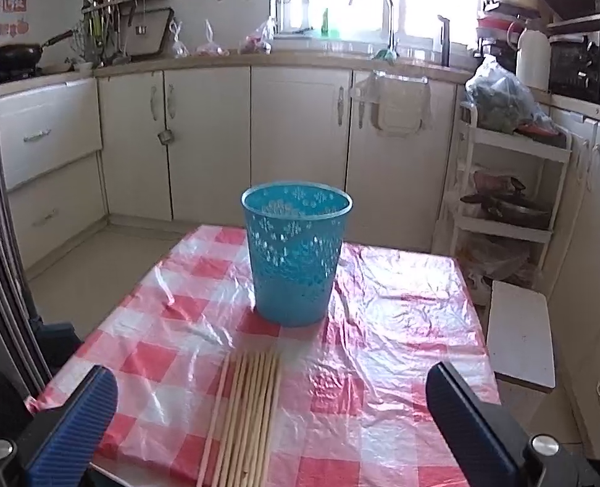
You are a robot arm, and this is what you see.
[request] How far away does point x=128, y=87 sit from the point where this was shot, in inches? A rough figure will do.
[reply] roughly 55 in
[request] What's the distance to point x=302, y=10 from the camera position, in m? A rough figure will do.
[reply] roughly 1.68 m
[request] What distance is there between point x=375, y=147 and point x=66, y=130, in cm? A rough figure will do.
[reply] roughly 121 cm
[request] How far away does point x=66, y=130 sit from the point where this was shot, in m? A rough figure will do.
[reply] roughly 1.27 m
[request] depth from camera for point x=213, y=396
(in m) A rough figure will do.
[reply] roughly 0.37 m
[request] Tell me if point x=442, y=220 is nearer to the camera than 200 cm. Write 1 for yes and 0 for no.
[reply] 1
